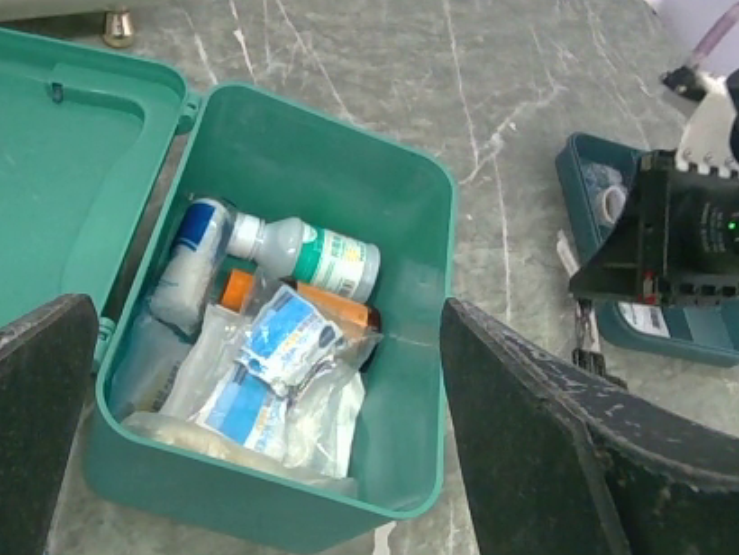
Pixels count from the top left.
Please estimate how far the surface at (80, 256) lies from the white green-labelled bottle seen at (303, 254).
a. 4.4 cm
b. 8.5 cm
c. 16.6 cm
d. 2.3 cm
c. 16.6 cm
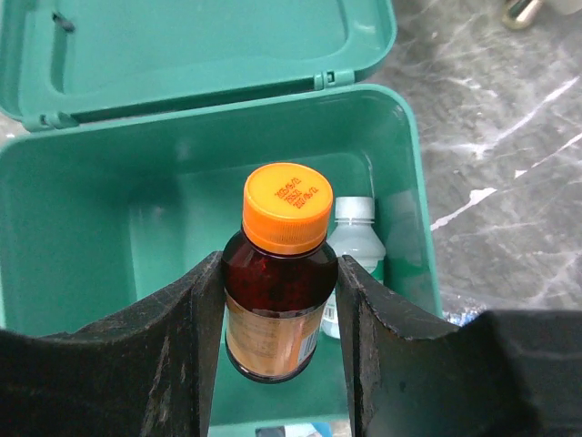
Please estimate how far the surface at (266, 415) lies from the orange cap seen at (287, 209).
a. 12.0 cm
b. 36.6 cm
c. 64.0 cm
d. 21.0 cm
a. 12.0 cm
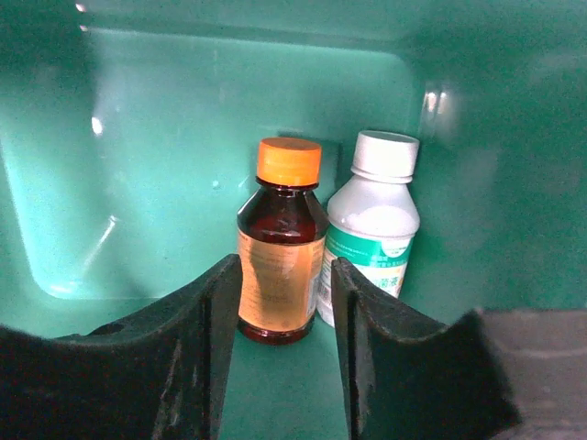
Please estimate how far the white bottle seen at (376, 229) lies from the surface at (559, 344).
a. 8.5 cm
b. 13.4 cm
b. 13.4 cm
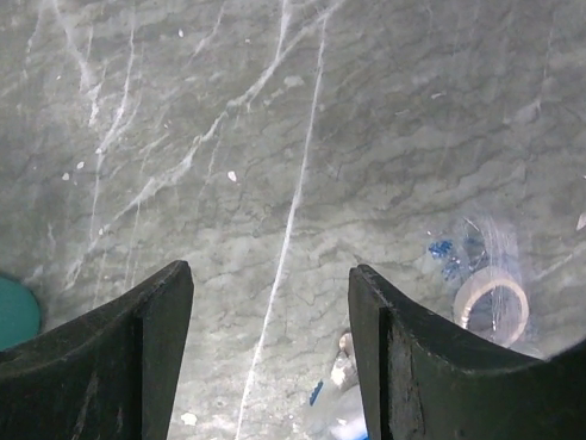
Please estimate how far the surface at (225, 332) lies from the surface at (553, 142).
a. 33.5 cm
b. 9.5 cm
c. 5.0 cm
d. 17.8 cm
d. 17.8 cm
